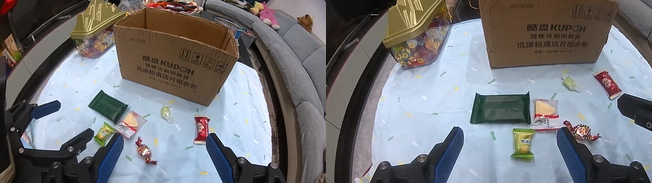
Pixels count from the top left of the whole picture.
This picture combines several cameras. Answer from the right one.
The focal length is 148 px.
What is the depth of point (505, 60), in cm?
26.8
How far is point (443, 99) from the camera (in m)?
0.251
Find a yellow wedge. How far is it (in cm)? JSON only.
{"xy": [545, 111], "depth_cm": 21.9}
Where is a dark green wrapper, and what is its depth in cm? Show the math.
Pixel: (500, 107)
Endpoints: (472, 108), (529, 108)
Size in pixels = 529 - 472 = 57 px
Real size ~ 9.1 cm
Depth = focal length * real size / size in pixels = 148 * 9.1 / 57 = 23.6 cm
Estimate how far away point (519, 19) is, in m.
0.200
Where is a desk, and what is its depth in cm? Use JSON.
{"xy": [420, 119], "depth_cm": 22.7}
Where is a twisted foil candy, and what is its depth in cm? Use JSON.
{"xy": [581, 131], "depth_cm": 18.9}
